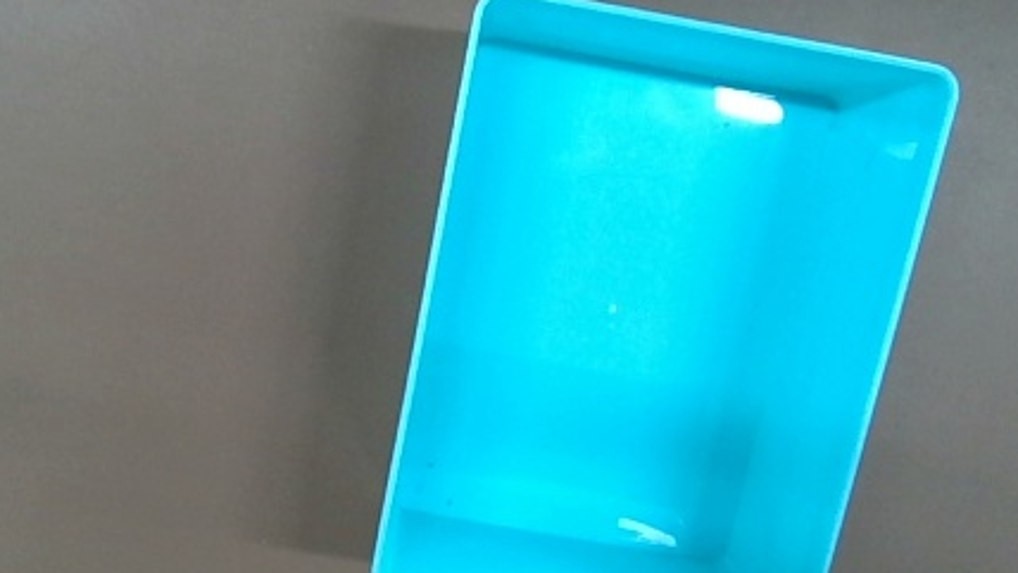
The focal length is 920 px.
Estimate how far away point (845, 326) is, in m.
0.497
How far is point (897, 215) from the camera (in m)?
0.473
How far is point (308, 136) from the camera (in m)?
0.554
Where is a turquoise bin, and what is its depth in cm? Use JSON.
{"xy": [683, 210], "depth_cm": 55.8}
